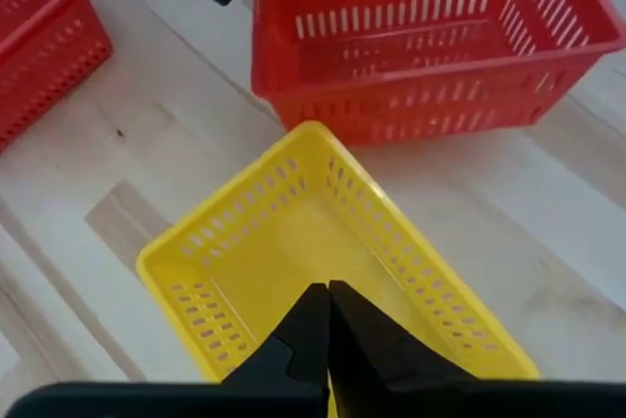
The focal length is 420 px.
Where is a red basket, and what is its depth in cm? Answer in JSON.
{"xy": [328, 69], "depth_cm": 26.0}
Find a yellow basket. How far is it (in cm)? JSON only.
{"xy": [300, 226], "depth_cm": 24.7}
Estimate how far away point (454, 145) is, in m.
0.245
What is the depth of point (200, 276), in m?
0.239
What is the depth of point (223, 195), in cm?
19.4
